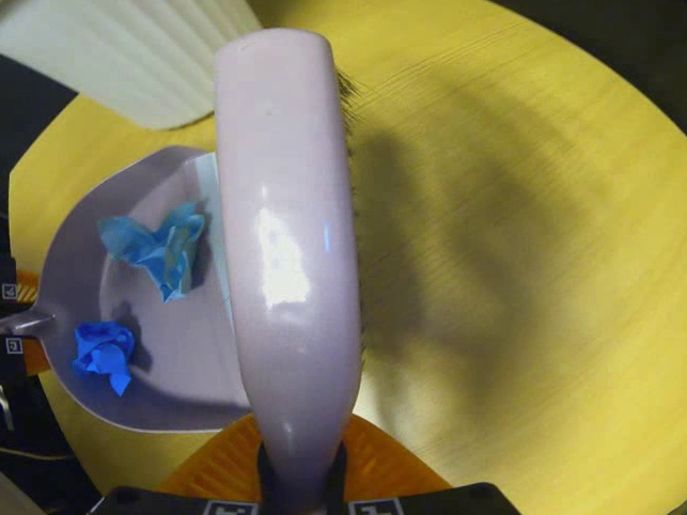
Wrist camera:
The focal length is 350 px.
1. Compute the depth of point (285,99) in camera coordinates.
about 0.081 m
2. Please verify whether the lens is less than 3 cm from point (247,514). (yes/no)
no
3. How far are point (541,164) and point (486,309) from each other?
about 0.119 m
